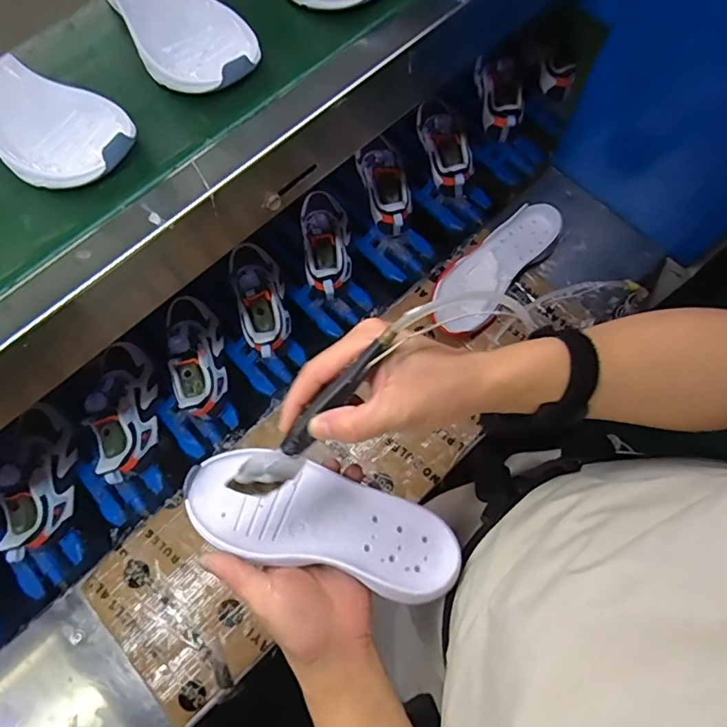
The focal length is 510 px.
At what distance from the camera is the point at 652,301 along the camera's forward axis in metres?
0.783

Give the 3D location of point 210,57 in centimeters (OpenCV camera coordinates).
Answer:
(-12.7, -25.3, 41.9)

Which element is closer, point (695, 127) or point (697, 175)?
point (695, 127)

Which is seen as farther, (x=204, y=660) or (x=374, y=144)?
(x=374, y=144)

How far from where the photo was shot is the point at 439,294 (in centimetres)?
73.3

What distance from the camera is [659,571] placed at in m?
0.237

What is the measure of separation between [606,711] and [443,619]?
20.6 centimetres

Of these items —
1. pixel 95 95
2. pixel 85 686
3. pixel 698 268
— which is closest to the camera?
pixel 95 95

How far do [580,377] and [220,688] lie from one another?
55.8 centimetres

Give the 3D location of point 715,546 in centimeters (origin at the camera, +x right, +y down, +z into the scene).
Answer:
(15.8, 8.2, 22.8)

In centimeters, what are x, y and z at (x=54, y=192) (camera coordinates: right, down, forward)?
(-24.2, -13.4, 39.6)

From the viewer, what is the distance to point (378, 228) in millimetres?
812

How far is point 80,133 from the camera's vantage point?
399 mm

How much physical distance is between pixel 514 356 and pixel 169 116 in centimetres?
34.1

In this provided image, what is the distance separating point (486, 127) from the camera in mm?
826

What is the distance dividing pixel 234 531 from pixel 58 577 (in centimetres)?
45.8

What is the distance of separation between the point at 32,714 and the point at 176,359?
0.447 m

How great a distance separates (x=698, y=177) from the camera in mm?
737

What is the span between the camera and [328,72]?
450 millimetres

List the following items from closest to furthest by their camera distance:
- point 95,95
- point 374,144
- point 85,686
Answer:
point 95,95 < point 85,686 < point 374,144

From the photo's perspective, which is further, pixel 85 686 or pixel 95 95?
pixel 85 686

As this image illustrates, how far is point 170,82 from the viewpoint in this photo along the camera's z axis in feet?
1.355
